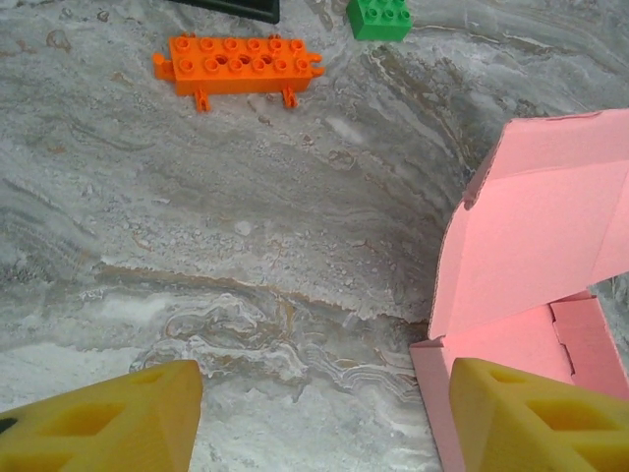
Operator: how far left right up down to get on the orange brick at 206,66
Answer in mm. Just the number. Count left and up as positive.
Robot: [77, 64]
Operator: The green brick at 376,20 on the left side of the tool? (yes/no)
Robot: no
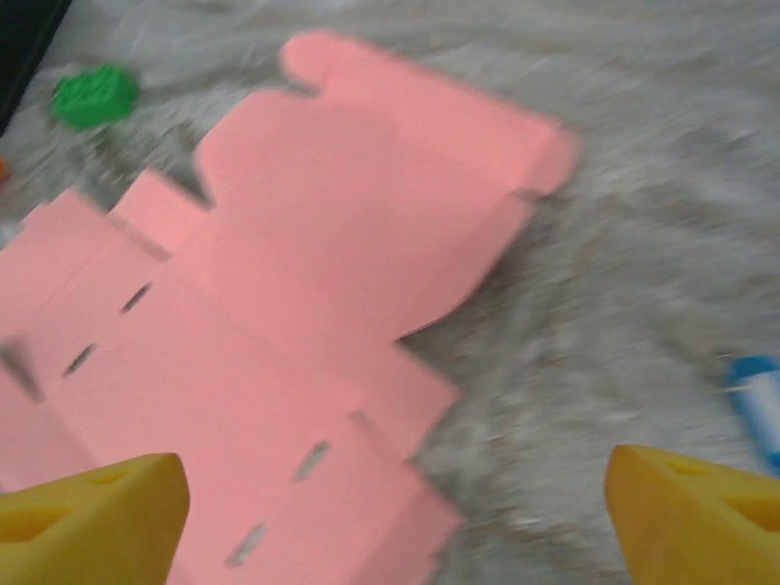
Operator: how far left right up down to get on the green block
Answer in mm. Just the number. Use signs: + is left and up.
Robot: [207, 55]
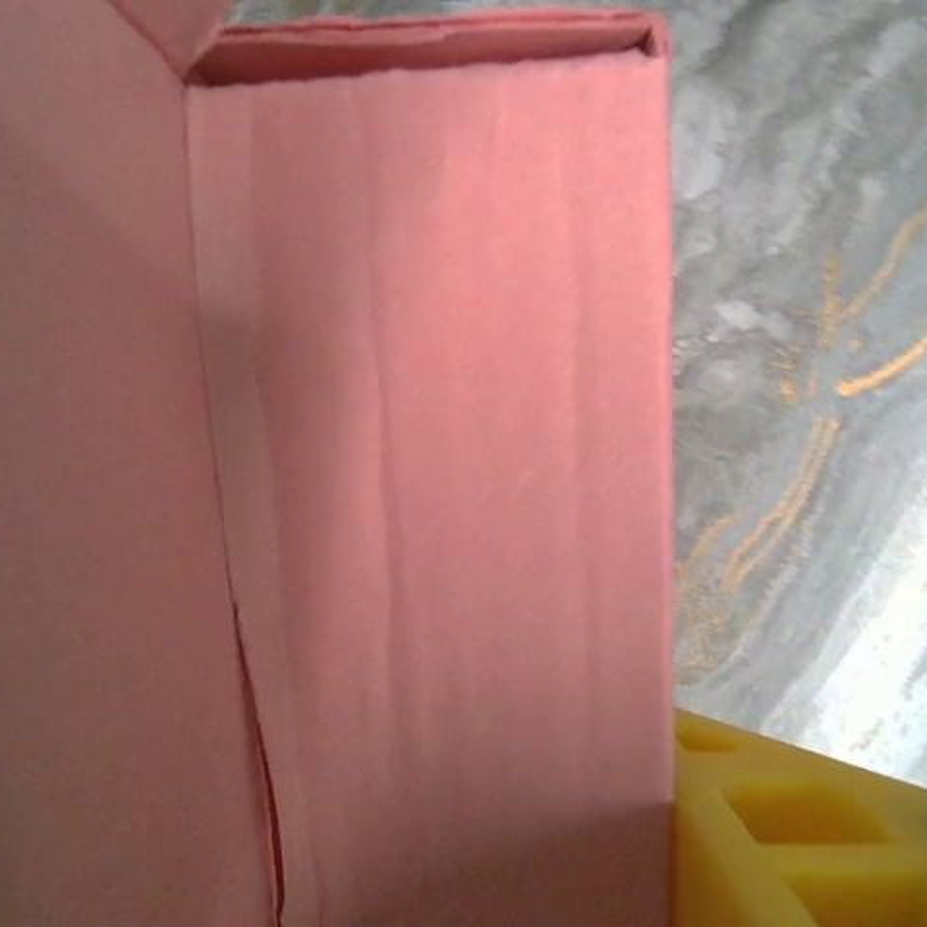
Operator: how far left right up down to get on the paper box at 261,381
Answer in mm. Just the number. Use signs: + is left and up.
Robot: [16, 52]
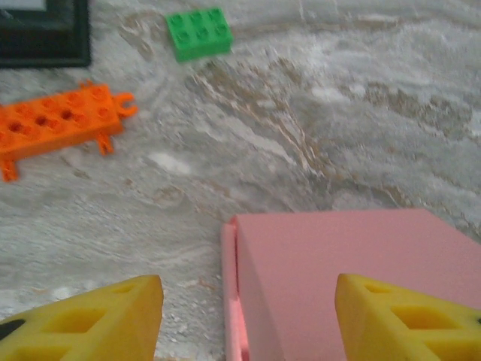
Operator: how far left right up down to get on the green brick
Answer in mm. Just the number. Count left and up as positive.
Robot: [39, 77]
